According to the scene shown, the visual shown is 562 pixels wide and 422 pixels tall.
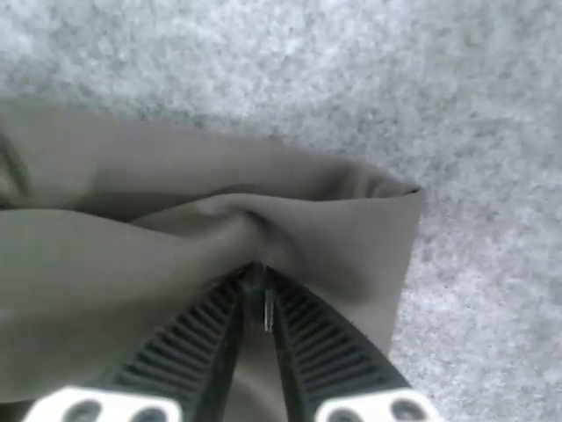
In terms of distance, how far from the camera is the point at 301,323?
10.2 cm

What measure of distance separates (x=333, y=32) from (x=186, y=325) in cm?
8.6

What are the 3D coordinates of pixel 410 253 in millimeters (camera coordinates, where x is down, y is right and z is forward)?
(13, 36, 119)

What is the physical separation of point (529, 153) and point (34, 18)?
14.8 cm

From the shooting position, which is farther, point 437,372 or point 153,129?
point 437,372

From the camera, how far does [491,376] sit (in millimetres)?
143

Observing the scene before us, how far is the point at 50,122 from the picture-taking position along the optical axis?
10.9 centimetres

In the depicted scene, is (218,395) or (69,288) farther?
(69,288)

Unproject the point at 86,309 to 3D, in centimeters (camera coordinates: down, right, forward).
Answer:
(3.2, -6.6, 12.8)

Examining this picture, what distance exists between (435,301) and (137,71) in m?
0.12

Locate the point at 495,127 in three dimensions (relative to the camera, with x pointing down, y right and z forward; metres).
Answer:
(-0.024, 0.059, 0.114)

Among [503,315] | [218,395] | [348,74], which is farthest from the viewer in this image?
[503,315]

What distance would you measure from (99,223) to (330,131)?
0.240 feet

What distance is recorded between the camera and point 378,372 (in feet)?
0.28

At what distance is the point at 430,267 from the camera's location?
0.13 meters

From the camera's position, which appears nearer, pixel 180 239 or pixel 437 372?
pixel 180 239

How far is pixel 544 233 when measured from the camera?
12.3cm

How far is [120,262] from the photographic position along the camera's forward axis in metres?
0.12

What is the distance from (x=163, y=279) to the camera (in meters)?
0.12

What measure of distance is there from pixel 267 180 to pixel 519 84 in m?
0.07

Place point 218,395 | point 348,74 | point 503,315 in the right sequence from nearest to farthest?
1. point 218,395
2. point 348,74
3. point 503,315

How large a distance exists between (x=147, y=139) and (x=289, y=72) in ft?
0.14

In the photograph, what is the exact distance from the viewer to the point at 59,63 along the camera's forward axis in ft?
0.38
